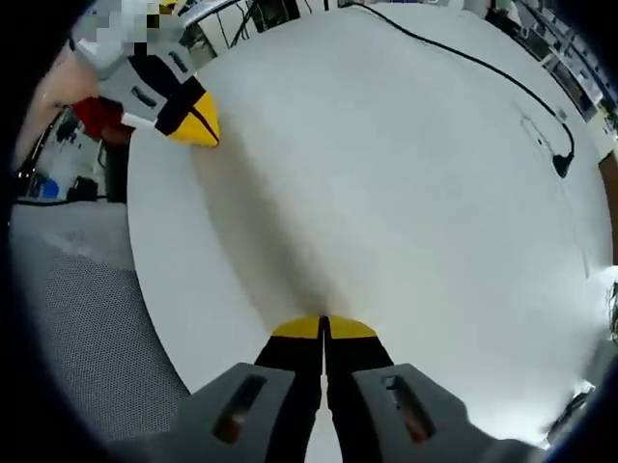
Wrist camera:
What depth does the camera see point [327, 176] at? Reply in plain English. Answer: Roughly 7.0 inches.
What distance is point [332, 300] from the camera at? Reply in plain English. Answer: I'd estimate 6.0 inches.
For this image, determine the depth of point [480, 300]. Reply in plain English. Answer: Depth: 5.1 inches.
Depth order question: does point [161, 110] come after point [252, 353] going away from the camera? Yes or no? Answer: no
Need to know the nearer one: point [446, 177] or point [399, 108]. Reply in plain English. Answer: point [446, 177]
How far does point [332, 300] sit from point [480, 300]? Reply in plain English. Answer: Around 5.3 inches.
